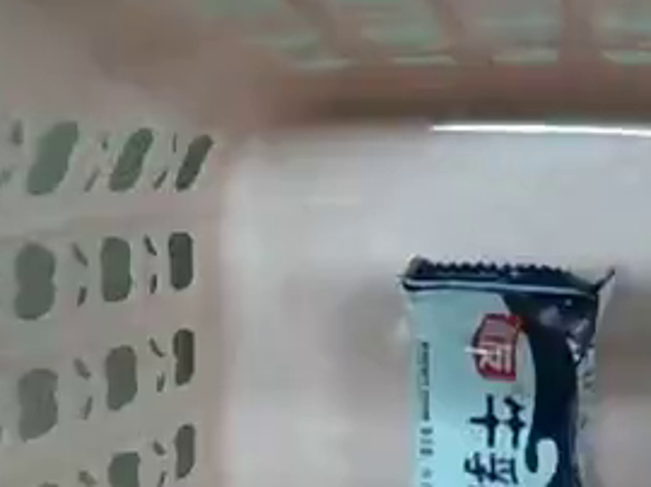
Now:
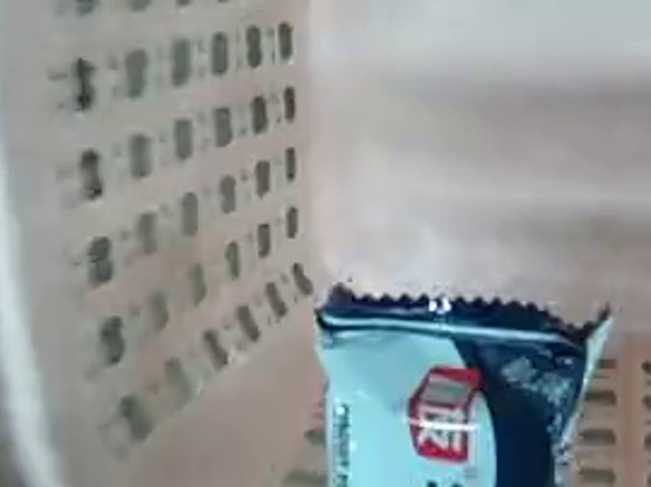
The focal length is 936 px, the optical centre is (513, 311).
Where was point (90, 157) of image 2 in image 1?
out of view
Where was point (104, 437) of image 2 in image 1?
out of view
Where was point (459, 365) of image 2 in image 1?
moved
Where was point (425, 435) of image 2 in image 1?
moved
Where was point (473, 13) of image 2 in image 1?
[475, 215]
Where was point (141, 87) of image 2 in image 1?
out of view
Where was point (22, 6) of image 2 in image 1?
out of view
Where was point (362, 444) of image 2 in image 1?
moved
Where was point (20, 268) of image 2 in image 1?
out of view
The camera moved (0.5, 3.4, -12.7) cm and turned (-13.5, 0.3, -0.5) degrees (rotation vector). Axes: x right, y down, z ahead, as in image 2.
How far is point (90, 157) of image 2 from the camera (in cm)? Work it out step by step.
Same point in image 1: out of view, so can't triangulate
Depth ≈ 22.4 cm
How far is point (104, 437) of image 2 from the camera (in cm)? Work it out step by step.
Same point in image 1: out of view, so can't triangulate
Depth ≈ 23.6 cm
